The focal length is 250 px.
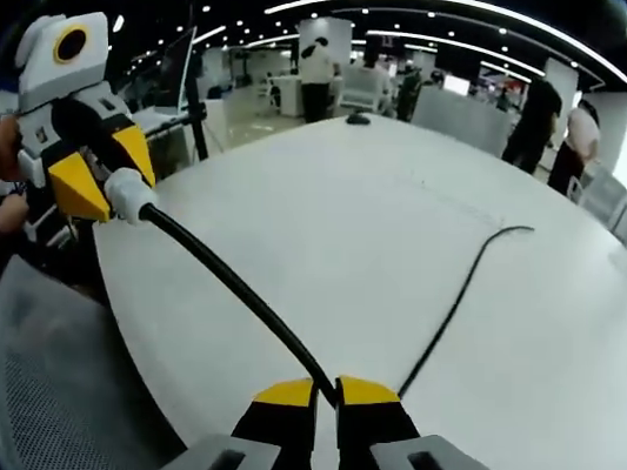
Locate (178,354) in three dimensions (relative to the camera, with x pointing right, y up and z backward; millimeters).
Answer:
(-145, -123, -213)

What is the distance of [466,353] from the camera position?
8.34 inches

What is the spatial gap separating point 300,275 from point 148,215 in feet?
0.757

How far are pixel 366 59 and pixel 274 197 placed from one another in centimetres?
324.7

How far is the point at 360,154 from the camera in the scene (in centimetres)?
63.9

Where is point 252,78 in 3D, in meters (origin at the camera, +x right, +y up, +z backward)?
(-1.408, 3.682, -4.829)

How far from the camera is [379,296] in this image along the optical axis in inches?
10.98

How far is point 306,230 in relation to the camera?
375mm

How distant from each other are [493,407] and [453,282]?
0.175 meters

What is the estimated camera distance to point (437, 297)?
0.274 m

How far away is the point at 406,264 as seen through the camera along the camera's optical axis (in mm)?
319

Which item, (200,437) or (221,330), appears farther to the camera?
(221,330)

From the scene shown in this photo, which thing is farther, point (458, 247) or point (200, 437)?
point (458, 247)

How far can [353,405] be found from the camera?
2.81 inches

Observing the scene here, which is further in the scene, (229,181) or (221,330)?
(229,181)

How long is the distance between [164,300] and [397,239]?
0.339 m

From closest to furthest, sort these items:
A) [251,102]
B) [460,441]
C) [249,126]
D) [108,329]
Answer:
1. [460,441]
2. [108,329]
3. [249,126]
4. [251,102]

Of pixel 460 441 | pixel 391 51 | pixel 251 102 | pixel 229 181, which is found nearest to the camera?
pixel 460 441

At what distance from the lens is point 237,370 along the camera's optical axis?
20.6 cm

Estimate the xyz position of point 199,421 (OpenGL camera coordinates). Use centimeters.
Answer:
(-10.6, -16.6, -16.0)

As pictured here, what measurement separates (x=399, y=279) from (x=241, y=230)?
241 mm

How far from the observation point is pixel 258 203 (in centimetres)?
43.6

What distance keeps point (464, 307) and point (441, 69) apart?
12.011ft
